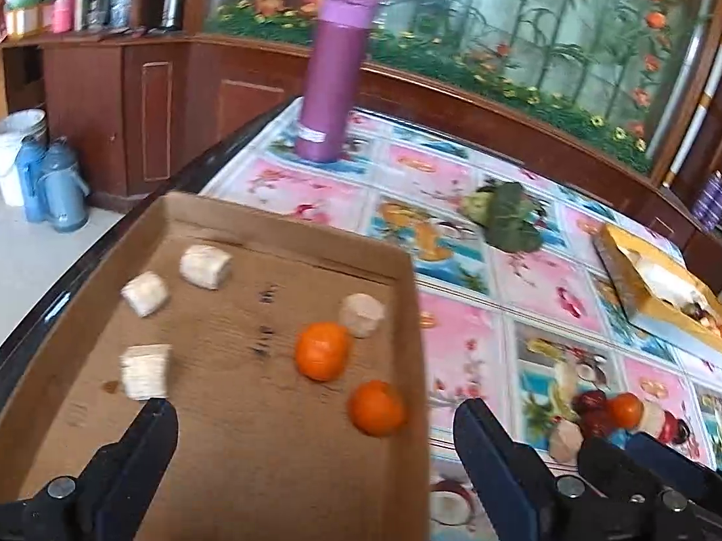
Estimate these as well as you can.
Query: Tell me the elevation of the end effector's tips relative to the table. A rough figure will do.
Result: 4 inches
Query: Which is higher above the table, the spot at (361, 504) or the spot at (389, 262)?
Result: The spot at (389, 262)
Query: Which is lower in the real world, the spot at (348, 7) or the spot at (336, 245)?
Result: The spot at (336, 245)
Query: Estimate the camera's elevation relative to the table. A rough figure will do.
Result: 8 inches
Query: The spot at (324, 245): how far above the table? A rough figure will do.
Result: 1 inch
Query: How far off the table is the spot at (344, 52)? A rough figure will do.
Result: 6 inches
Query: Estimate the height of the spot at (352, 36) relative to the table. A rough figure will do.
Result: 6 inches
